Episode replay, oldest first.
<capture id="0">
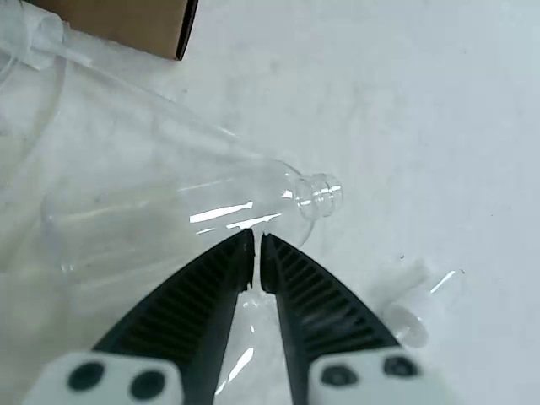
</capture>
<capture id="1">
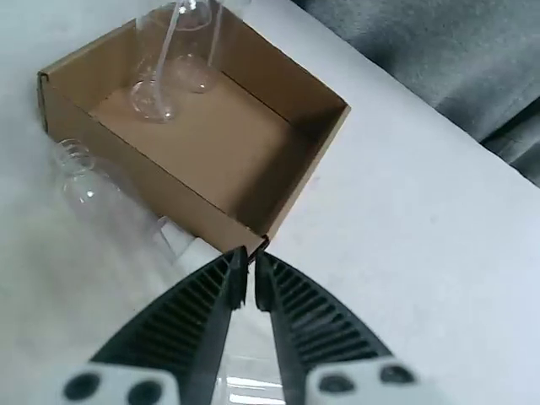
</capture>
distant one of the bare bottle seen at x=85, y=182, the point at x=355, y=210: point at x=355, y=210
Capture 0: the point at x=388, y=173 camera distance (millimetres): 231
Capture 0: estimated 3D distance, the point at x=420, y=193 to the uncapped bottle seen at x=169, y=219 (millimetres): 152
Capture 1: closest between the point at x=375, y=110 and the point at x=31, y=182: point at x=31, y=182
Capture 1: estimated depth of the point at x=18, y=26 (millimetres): 273
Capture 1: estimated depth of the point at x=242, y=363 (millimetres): 236
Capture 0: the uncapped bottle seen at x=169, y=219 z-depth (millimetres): 174
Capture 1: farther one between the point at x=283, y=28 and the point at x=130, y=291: point at x=283, y=28
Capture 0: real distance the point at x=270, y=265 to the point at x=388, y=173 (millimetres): 131
